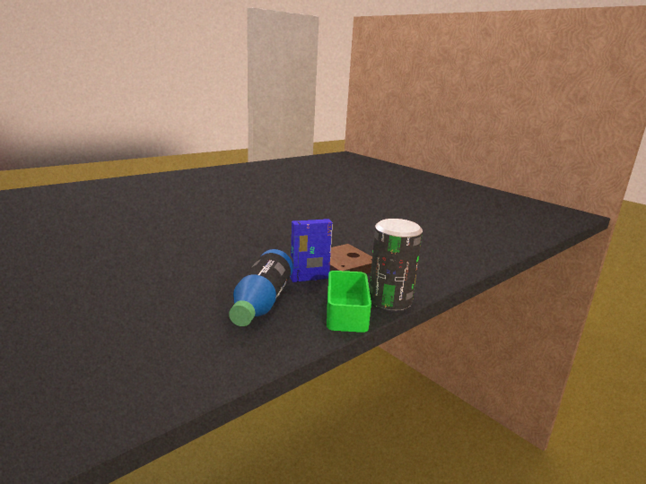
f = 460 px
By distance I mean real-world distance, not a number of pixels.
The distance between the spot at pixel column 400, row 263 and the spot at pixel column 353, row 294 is 0.10 m.
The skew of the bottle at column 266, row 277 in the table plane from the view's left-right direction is 79 deg.
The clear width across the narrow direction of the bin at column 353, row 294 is 0.05 m.
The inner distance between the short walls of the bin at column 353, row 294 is 0.10 m.
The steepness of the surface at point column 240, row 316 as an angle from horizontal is 90 deg.
